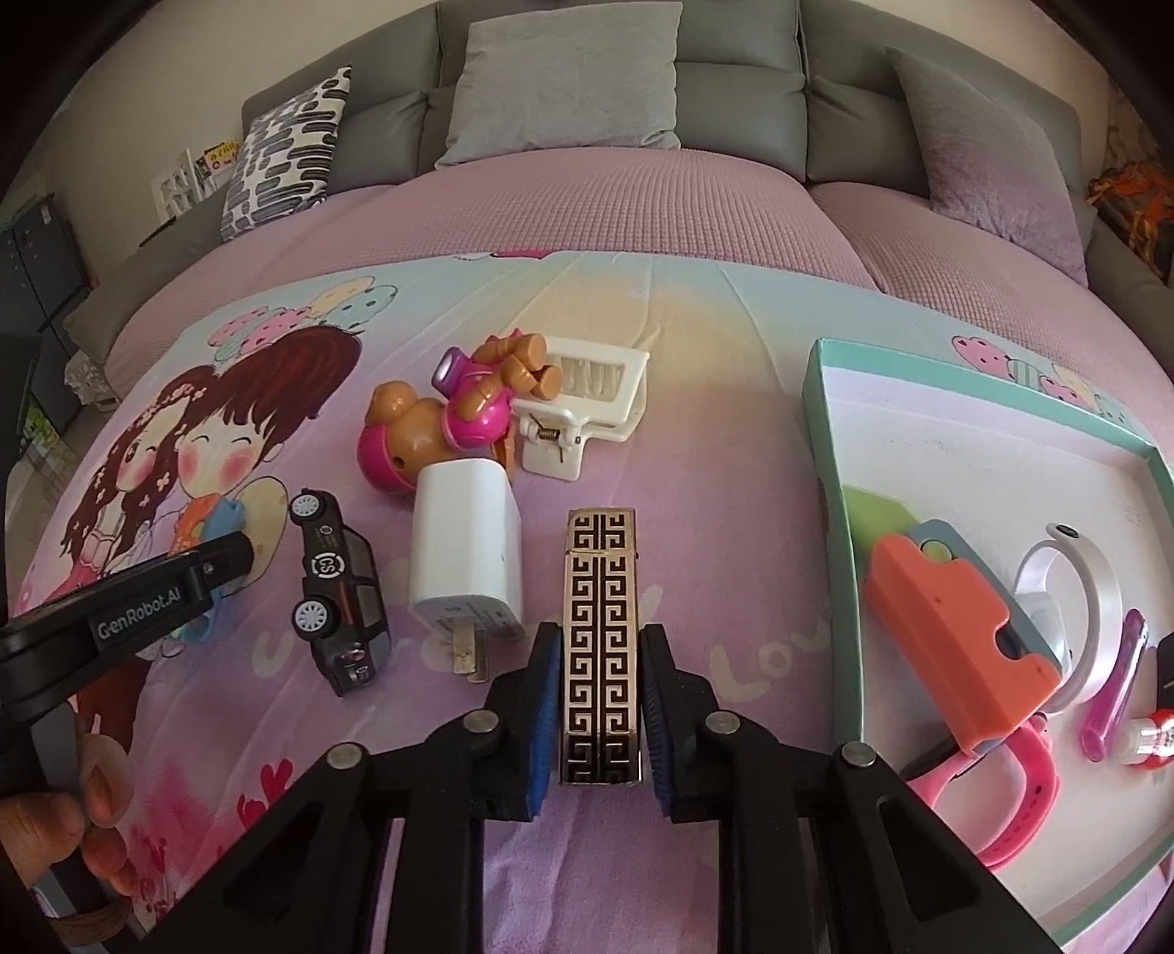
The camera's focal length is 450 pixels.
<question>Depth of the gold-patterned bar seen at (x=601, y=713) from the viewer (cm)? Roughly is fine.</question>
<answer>10 cm.</answer>
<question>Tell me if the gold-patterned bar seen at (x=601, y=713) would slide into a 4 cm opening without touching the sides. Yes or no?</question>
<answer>Yes.</answer>
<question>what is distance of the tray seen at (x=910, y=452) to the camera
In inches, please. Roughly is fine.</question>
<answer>6 in.</answer>
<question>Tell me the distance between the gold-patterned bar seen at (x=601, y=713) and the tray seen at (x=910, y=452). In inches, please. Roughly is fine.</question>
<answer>6 in.</answer>
